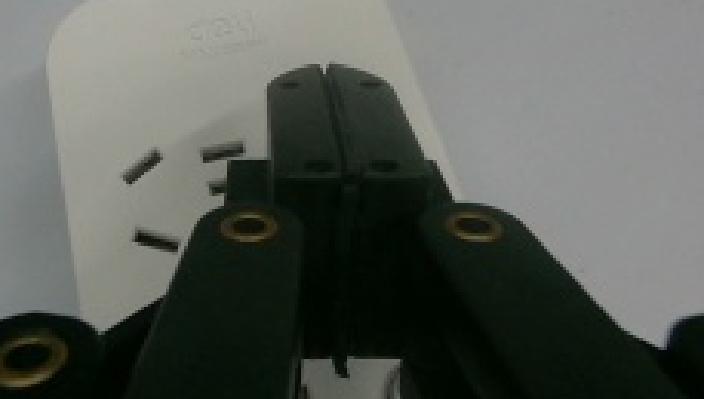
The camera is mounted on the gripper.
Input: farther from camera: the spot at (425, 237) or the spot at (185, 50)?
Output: spot at (185, 50)
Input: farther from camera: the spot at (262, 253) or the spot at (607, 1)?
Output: spot at (607, 1)
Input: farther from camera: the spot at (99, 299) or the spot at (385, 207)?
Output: spot at (99, 299)
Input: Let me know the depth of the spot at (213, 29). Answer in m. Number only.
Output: 0.125
